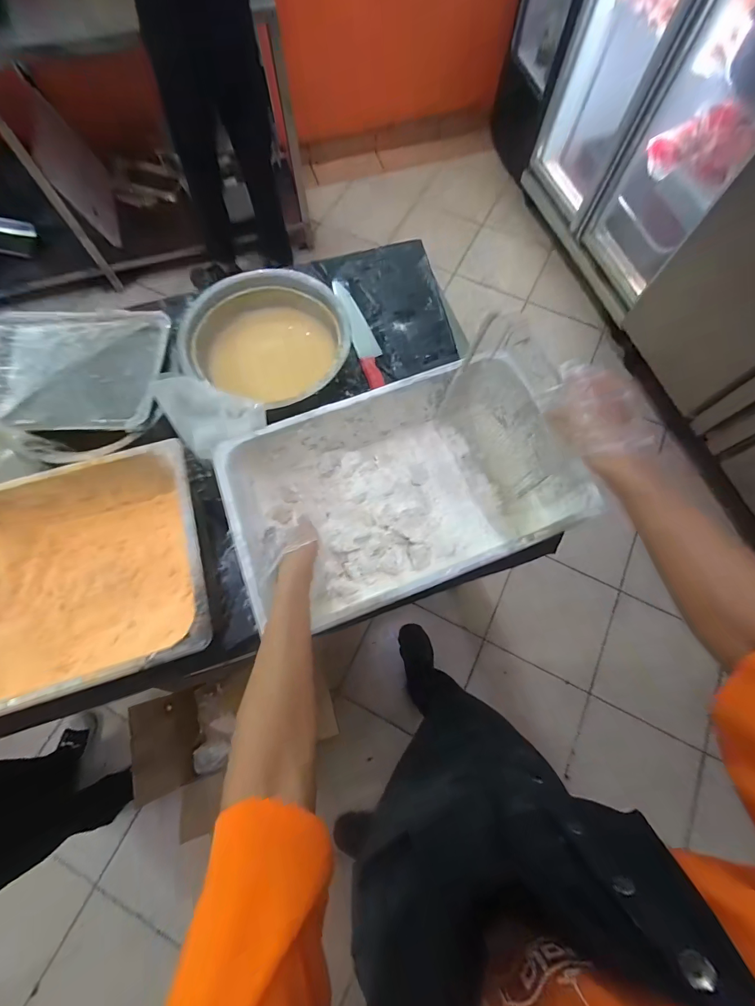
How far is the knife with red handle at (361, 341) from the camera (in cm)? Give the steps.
Opposite edges: (342, 282), (382, 387)
Physical size ≈ 24.8 cm
Size in the image = sqrt((382 - 342)^2 + (387 - 282)^2) = 112 px
Focal length ≈ 390 px
Depth = focal length * physical size / size in the image = 390 * 24.8 / 112 = 86.4 cm
